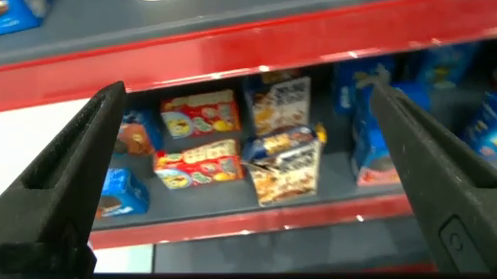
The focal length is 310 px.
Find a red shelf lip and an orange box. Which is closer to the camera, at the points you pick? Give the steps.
Red shelf lip: at (483, 11), depth: about 22.7 cm
Orange box: at (207, 164), depth: about 52.9 cm
Depths: 22.7 < 52.9
Closer to the camera: red shelf lip
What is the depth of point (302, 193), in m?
0.526
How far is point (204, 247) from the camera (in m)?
0.829
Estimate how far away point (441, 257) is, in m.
0.085
